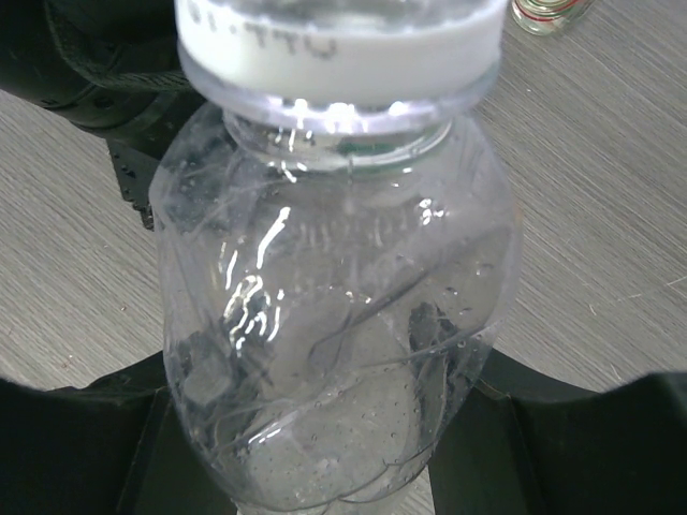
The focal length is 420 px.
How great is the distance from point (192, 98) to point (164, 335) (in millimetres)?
167

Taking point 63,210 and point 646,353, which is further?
point 646,353

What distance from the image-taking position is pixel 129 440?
0.057m

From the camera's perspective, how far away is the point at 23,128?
298 mm

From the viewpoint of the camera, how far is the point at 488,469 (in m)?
0.067

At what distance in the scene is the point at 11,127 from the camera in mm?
297

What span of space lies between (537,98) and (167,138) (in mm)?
300

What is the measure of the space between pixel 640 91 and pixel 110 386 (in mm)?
438

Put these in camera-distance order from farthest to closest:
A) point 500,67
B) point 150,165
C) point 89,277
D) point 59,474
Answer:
1. point 500,67
2. point 89,277
3. point 150,165
4. point 59,474

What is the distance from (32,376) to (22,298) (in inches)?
2.03

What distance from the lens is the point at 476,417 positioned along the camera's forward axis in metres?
0.073

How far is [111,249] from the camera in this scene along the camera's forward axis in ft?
0.946

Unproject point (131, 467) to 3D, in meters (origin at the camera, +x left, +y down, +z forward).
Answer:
(0.031, 0.031, 0.061)

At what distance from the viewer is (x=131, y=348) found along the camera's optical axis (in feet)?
0.911

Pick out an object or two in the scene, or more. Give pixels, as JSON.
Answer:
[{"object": "plain clear bottle", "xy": [334, 279]}]

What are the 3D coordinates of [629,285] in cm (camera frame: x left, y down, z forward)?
(-21.9, 2.2, 32.0)

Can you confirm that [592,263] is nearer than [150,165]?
No

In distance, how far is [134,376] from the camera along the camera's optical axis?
79 millimetres
